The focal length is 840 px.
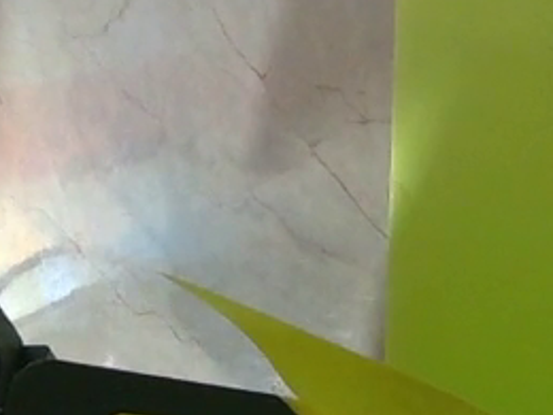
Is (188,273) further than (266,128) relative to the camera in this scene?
Yes

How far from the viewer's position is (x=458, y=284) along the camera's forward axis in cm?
10.9

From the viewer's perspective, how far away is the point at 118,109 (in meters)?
0.183

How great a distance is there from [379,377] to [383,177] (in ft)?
0.105

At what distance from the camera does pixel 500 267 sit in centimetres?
10.2

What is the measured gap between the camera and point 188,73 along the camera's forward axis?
154 millimetres

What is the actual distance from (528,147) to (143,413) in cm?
6.3

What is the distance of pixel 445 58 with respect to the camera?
3.95 inches

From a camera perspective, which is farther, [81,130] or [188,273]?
[81,130]

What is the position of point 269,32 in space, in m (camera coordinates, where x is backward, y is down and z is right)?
(-0.130, -0.027, -0.001)

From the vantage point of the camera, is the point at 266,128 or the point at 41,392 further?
the point at 266,128

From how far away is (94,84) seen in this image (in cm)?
18.9

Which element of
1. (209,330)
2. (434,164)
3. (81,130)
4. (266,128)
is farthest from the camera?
(81,130)

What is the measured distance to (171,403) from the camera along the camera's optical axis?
0.119 m

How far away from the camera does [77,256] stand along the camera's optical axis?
0.228 m

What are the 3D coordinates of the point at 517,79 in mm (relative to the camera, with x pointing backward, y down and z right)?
(-92, -15, 27)

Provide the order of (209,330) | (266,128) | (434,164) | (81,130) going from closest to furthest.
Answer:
(434,164) → (266,128) → (209,330) → (81,130)

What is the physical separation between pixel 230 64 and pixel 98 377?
5.5 centimetres

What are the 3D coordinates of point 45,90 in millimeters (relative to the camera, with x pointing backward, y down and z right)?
(-215, -29, -57)

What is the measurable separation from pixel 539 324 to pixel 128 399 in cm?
5.6

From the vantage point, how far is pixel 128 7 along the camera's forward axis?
166 millimetres

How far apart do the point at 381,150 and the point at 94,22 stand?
0.090 m
